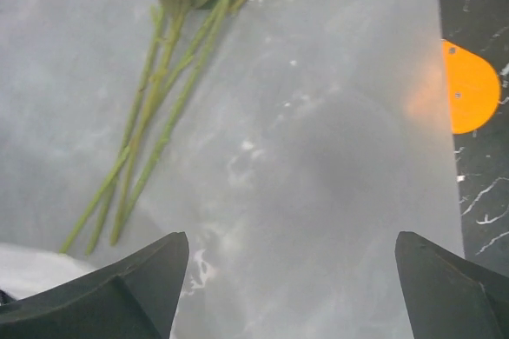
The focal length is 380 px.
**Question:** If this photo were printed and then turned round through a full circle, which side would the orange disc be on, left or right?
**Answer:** Right.

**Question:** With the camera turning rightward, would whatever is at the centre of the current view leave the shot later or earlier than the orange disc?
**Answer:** Earlier.

